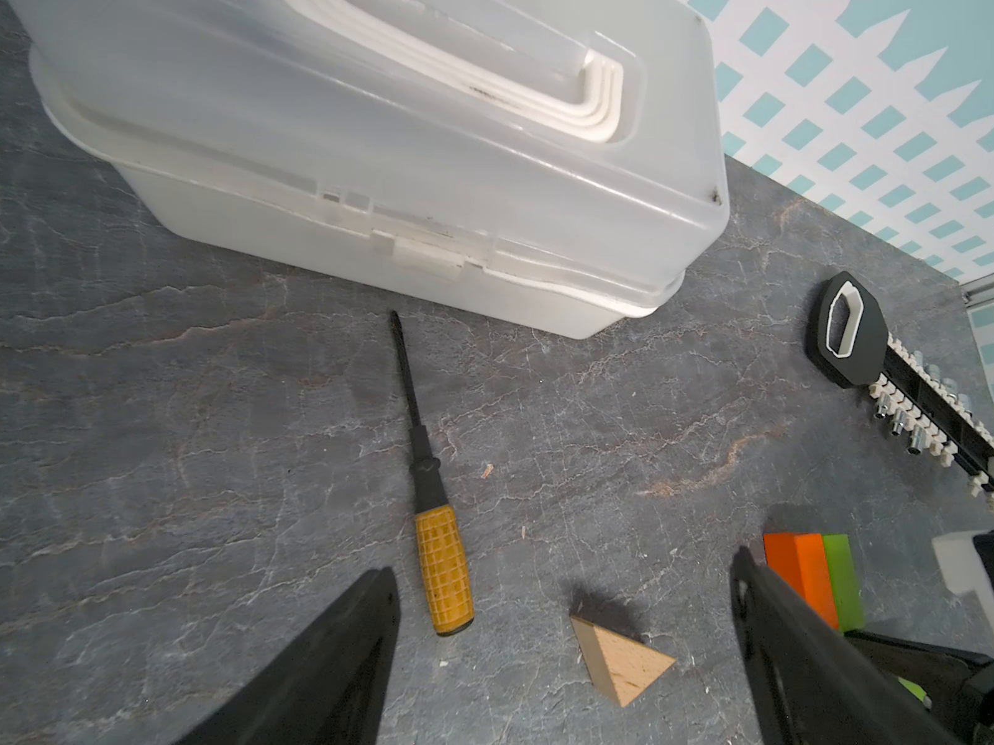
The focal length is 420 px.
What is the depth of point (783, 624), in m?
0.076
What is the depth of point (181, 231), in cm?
20.0
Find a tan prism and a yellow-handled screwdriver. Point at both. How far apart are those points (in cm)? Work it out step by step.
Tan prism: at (620, 657), depth ≈ 22.1 cm
Yellow-handled screwdriver: at (443, 568), depth ≈ 20.3 cm
Gap in the image plane ≈ 10.3 cm
Depth gap = 22.1 − 20.3 = 1.8 cm
Straight-line distance = √(gap in the image plane² + depth gap²) = √(10.3² + 1.8²) = 10.5 cm
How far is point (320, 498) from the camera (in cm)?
20.5
